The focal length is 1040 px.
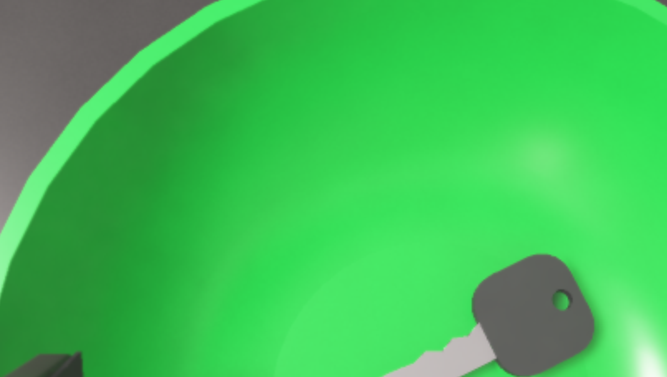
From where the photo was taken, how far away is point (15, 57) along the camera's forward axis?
0.698ft

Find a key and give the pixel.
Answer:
(499, 334)

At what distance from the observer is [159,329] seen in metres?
0.187

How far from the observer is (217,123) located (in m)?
0.183

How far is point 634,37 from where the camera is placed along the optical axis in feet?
0.576

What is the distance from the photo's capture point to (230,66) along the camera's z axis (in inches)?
6.97

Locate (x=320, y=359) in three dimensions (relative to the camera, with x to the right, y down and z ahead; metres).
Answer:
(-0.002, 0.032, 0.197)

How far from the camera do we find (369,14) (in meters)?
0.180

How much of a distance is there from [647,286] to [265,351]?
73mm

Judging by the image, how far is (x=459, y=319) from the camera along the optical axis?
0.654 feet

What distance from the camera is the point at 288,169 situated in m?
0.195

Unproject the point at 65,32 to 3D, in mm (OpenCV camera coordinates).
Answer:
(-53, -31, 214)

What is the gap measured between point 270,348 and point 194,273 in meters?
0.020

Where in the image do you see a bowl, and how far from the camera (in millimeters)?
(369, 237), 202 millimeters
